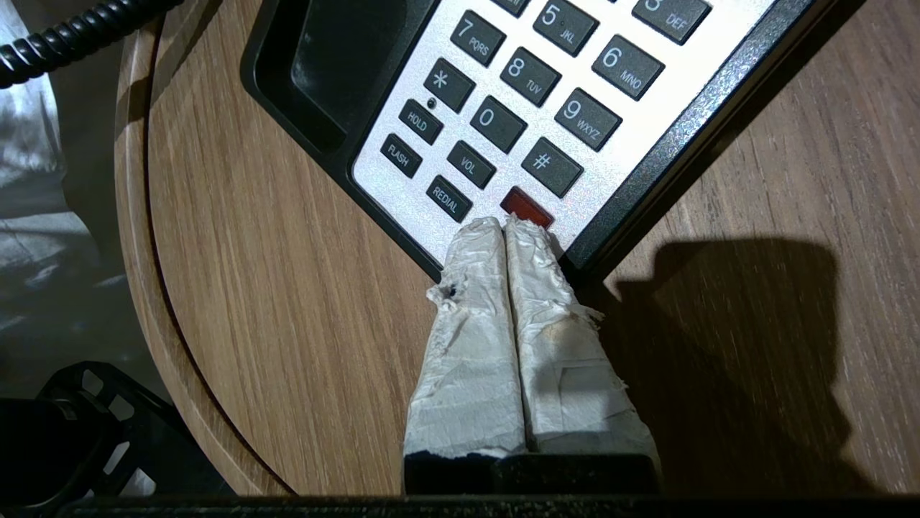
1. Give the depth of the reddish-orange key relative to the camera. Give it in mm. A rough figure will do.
136
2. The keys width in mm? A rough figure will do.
10
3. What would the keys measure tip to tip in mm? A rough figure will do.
16
